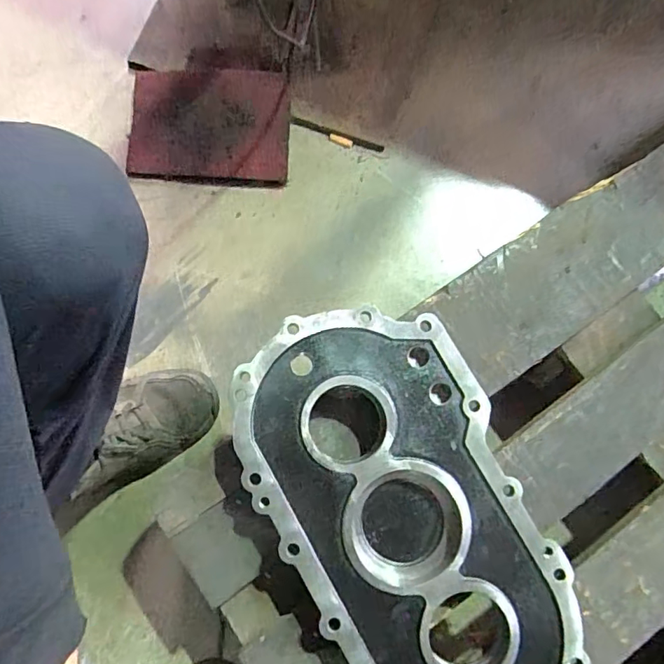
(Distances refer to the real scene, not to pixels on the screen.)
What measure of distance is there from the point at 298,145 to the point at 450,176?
22.4 centimetres

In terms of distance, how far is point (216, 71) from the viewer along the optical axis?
748 mm

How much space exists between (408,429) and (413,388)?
1.52 inches

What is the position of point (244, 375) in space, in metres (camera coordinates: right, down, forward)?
(-0.082, 0.041, 0.495)

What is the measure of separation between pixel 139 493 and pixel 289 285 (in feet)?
1.058

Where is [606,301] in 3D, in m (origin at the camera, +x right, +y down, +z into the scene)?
(0.294, -0.033, 0.564)

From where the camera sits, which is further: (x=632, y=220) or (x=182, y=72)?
(x=182, y=72)

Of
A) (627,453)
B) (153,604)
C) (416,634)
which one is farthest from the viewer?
(153,604)

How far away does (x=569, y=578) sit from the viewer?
1.546 feet

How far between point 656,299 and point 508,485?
395 mm

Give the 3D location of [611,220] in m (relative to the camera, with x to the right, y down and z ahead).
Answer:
(0.312, -0.124, 0.586)

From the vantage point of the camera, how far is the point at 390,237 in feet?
2.403

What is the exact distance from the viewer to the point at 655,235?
0.580m

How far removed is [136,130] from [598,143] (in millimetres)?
662

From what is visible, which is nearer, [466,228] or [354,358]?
[354,358]

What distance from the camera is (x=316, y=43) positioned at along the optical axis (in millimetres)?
768

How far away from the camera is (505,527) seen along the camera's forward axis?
0.482 m

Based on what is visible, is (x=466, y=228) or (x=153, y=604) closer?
(x=153, y=604)

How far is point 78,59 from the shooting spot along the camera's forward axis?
822 mm

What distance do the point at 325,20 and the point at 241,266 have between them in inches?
15.09

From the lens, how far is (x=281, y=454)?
0.484 m

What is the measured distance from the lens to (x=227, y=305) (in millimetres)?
704

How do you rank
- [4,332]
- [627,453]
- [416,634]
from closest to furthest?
[4,332], [416,634], [627,453]
